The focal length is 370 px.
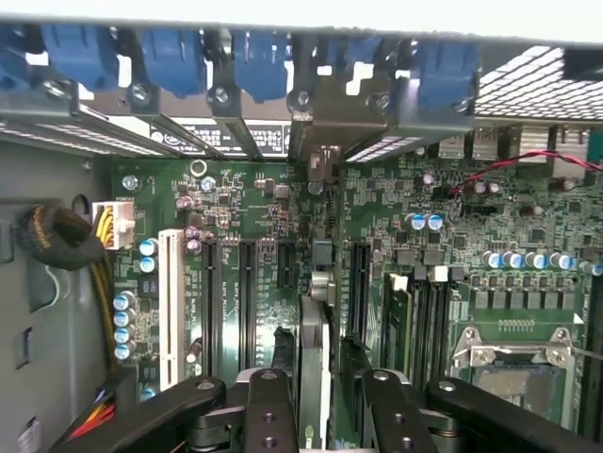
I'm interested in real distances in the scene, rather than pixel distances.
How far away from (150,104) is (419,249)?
16.3 centimetres

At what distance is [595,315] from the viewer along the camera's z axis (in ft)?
0.713

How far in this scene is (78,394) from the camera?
0.183 m

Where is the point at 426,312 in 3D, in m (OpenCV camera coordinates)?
(0.072, 0.047, 0.211)

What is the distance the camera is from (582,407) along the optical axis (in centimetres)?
22.2

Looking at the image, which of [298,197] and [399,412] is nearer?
[399,412]

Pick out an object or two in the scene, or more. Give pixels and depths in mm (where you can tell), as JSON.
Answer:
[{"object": "green motherboard", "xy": [236, 203], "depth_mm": 203}, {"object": "gpu", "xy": [314, 353]}]

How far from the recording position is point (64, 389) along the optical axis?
0.173 m

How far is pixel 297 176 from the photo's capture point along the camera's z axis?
20.3 cm

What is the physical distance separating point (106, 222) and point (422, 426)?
0.158 meters

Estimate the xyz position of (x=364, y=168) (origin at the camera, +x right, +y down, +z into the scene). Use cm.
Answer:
(3.5, -3.4, 20.4)

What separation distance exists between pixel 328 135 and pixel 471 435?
91 mm

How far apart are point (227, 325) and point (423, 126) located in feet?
0.508

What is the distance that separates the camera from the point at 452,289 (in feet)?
0.682

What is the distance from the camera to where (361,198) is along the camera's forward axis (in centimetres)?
20.6

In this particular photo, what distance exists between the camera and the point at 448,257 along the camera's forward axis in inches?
8.30

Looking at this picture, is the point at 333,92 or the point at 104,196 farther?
the point at 104,196
